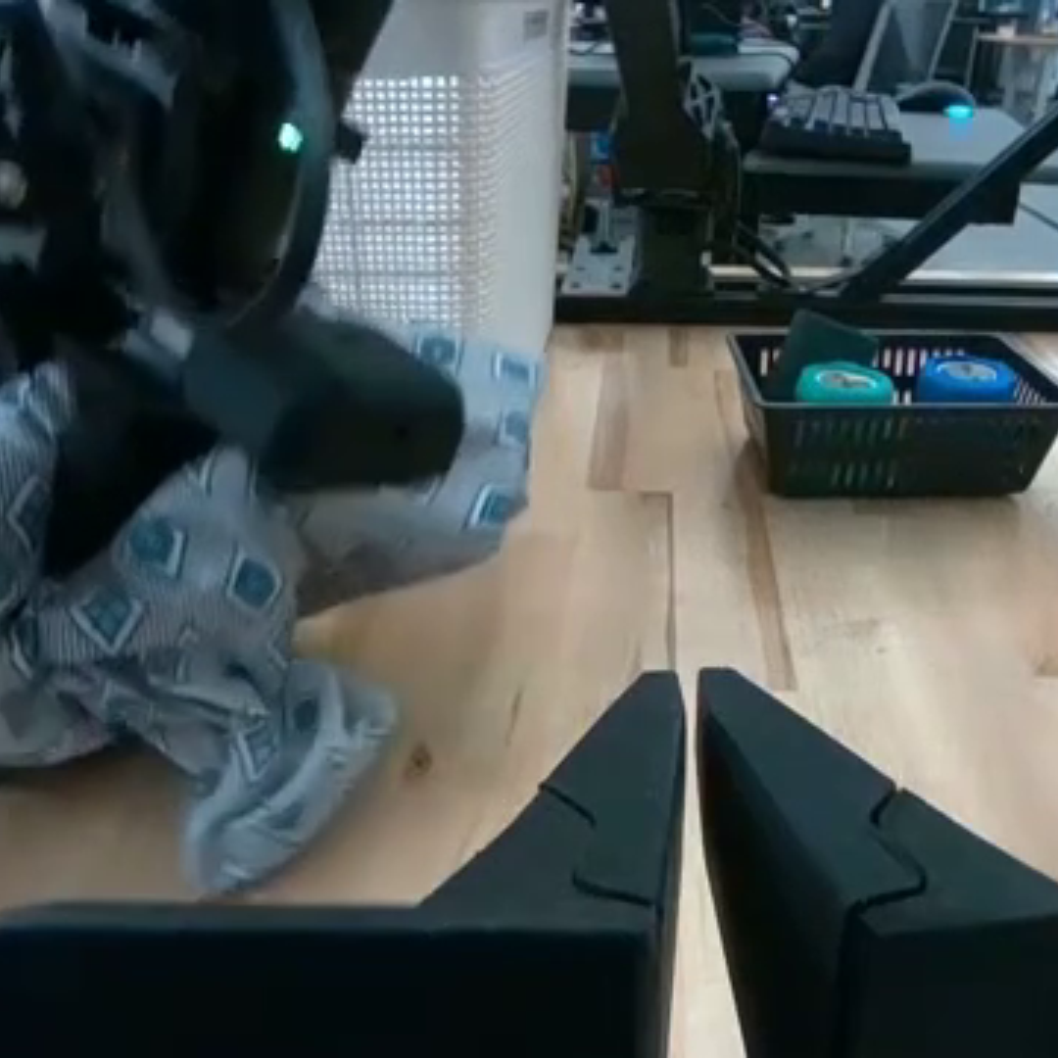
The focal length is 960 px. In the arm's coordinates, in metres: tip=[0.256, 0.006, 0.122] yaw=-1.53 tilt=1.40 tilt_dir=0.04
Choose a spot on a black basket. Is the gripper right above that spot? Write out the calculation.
Black basket: pixel (897, 412)
Where the gripper would land: below the picture
Error right in the picture ≈ 0.129 m
Error up in the picture ≈ 0.346 m
Picture right, in the arm's axes = (cos(yaw), sin(yaw)) = (cos(-1.53), sin(-1.53)) = (0.041, -0.999)
Picture up, in the arm's axes = (-sin(yaw), cos(yaw)) = (0.999, 0.041)
Move = error right · picture right + error up · picture up = 0.129 · (0.041, -0.999) + 0.346 · (0.999, 0.041) = (0.351, -0.115) m
Target = tip + move = (0.256, 0.006) + (0.351, -0.115) = (0.607, -0.109) m
Distance to move = √(0.351² + (-0.115)²) = 0.369 m
Lined up (within 0.02 m)? 0.369 ≥ 0.02, so no
